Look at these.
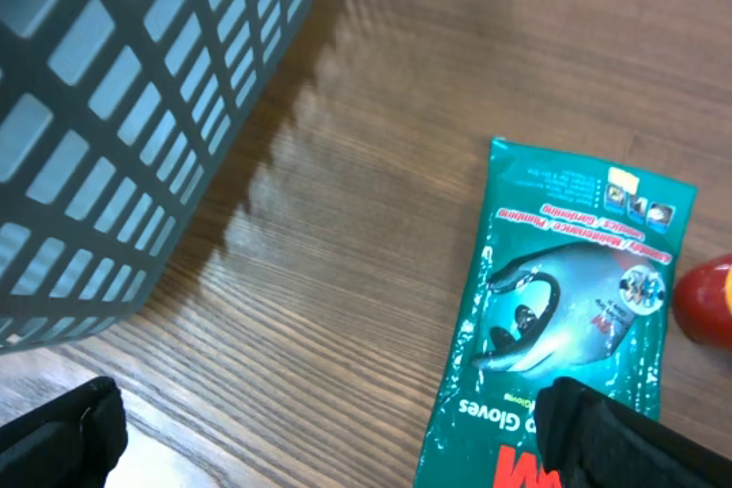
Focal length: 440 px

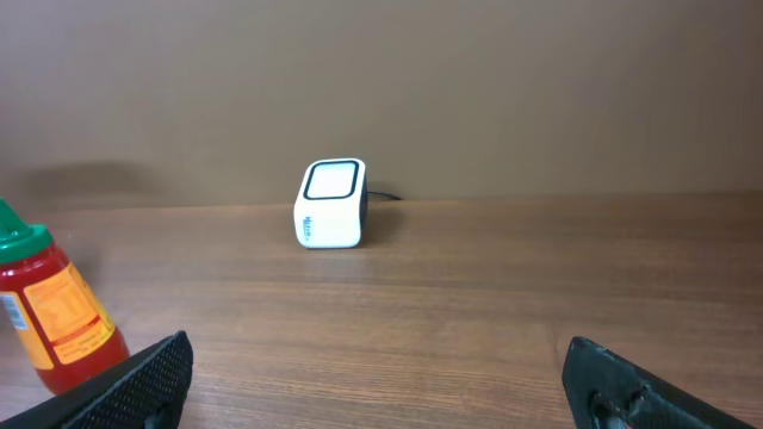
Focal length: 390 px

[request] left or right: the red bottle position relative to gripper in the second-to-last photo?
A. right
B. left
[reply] A
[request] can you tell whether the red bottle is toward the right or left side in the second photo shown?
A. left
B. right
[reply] A
